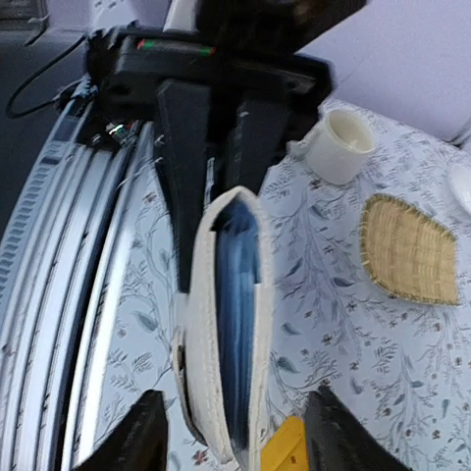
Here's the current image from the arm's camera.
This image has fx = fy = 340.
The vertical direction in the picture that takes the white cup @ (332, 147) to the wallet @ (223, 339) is down.
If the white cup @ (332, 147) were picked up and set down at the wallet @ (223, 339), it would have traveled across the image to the left.
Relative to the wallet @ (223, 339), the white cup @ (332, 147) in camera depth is farther.
